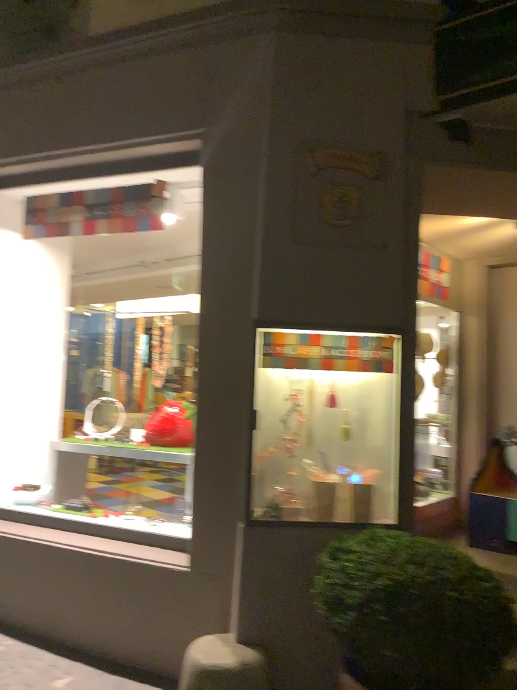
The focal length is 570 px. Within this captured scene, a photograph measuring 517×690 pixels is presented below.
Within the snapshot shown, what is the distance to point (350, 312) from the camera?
9.22ft

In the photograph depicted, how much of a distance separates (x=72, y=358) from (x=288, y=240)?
2414 mm

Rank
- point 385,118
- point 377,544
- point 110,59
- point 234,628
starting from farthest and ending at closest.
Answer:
point 110,59 > point 385,118 > point 234,628 > point 377,544

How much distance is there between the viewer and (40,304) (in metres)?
4.20

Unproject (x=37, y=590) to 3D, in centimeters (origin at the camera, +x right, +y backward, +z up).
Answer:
(-129, -338, -149)

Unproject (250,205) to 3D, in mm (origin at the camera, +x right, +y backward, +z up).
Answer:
(-36, -2975, 688)

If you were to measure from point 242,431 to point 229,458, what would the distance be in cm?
17

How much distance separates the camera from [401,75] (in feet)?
9.74

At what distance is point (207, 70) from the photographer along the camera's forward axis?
312 cm

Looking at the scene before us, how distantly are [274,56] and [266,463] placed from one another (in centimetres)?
208

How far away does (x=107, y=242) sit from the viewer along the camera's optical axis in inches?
154

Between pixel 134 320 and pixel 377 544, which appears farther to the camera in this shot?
pixel 134 320

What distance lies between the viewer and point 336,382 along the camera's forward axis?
9.48 ft

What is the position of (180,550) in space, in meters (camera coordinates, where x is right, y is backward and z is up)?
(-0.42, -3.09, -1.14)

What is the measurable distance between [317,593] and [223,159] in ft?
7.11

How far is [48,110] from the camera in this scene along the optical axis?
11.8 feet

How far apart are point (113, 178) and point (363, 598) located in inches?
109

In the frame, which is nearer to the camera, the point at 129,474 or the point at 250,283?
the point at 250,283

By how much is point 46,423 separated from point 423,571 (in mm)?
3026

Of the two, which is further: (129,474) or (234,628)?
(129,474)

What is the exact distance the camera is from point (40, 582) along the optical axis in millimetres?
3375

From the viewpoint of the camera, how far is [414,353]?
118 inches

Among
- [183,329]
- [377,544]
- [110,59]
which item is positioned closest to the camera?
[377,544]
